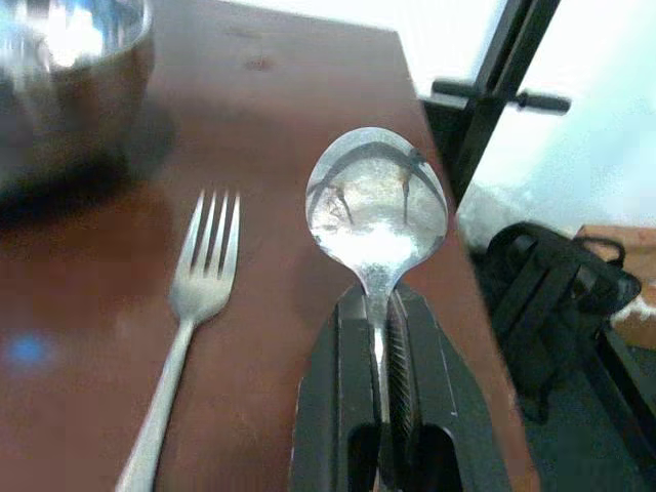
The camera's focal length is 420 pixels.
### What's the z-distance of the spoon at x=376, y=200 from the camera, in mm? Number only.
125

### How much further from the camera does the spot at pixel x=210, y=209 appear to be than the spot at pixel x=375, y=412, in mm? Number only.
125

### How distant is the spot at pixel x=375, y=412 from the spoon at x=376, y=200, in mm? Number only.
69

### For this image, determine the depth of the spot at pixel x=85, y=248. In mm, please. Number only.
168

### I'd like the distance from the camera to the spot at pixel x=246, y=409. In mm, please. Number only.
128

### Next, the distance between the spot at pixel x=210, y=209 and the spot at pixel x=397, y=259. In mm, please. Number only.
112

